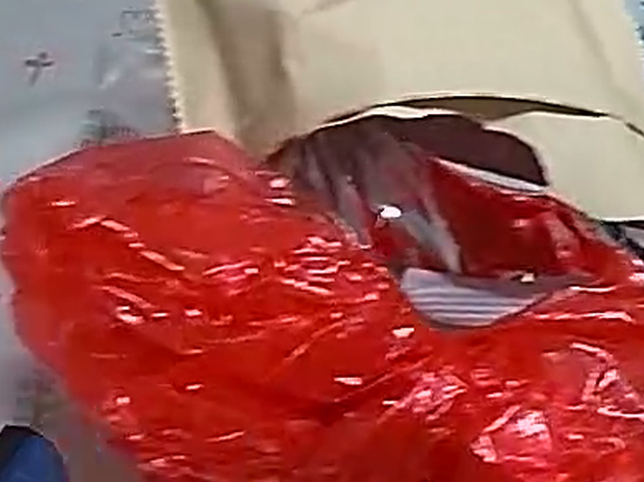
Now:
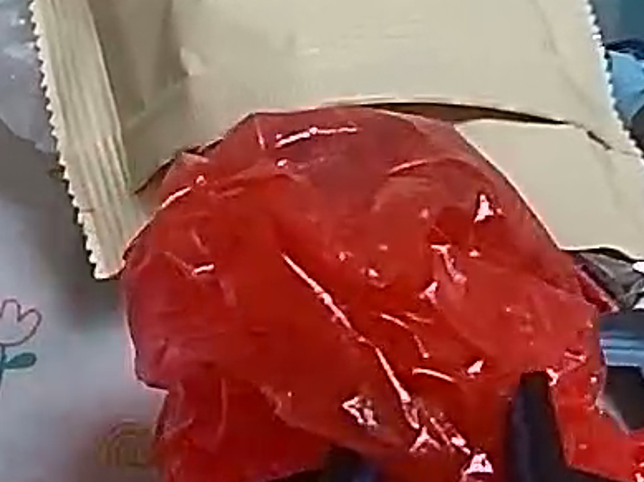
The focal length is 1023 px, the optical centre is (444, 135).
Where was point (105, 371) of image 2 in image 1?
hidden
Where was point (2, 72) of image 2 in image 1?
[137, 91]
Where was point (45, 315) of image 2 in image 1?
hidden
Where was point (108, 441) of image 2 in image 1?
hidden
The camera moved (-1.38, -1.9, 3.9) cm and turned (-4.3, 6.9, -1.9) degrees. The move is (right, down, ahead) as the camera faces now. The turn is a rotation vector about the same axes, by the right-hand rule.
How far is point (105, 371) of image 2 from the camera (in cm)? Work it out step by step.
In image 1: hidden, so can't triangulate
Depth by eye ≈ 21.4 cm
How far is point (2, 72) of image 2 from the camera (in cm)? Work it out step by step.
In image 1: (137, 91)
Lens distortion: too large to triangulate
Depth by eye ≈ 20.7 cm
